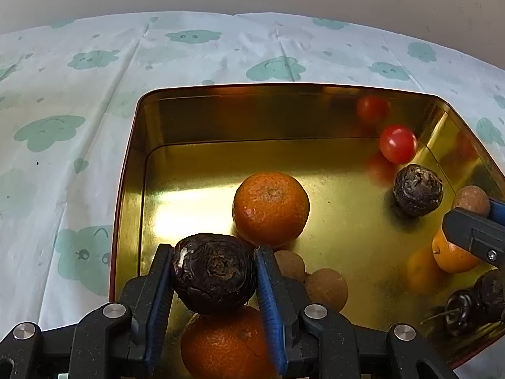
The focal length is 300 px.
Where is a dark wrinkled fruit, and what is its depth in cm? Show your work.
Location: (214, 273)
Edge pixels: (214, 233), (214, 314)
Span in pixels = 314 − 233 = 81 px
True span ≈ 3.0 cm
Distance from the camera = focal length × true span / span in pixels = 300 × 3.0 / 81 = 11.1 cm
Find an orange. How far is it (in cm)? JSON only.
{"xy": [229, 351], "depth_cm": 9.7}
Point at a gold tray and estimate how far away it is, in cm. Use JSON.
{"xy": [126, 196], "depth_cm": 13.5}
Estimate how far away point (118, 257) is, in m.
0.11
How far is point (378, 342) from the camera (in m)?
0.06
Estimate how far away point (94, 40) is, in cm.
34.7
